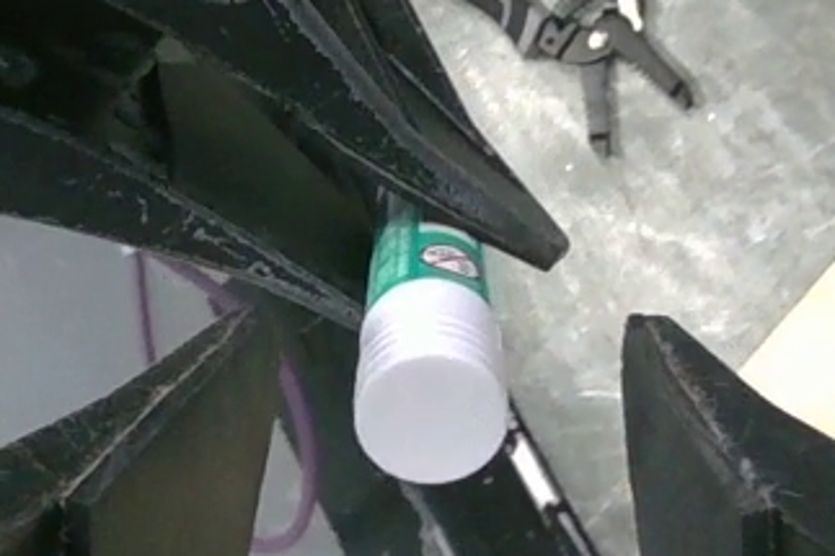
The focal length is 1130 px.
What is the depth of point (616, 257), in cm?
48.2
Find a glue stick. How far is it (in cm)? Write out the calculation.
Location: (430, 402)
Endpoints: (360, 341), (500, 341)
Span in pixels = 500 - 360 = 140 px
Physical span ≈ 1.9 cm
Distance from the camera = focal length * physical span / span in pixels = 1130 * 1.9 / 140 = 15.3 cm
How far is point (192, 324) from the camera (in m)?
0.599
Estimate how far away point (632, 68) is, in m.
0.482
